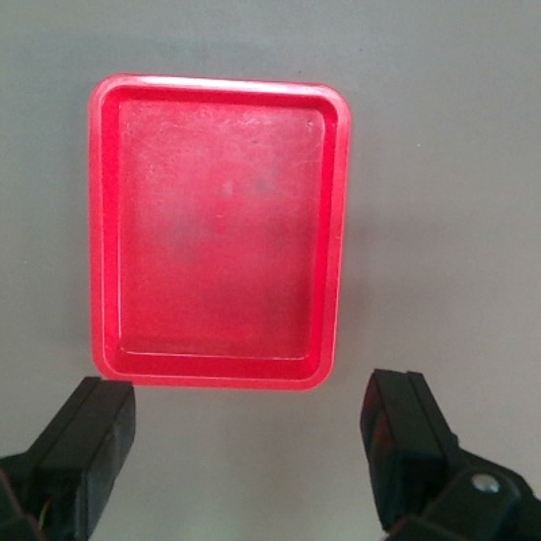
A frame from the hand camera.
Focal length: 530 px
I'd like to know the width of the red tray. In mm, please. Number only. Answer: 263
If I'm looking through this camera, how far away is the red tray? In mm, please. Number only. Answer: 568
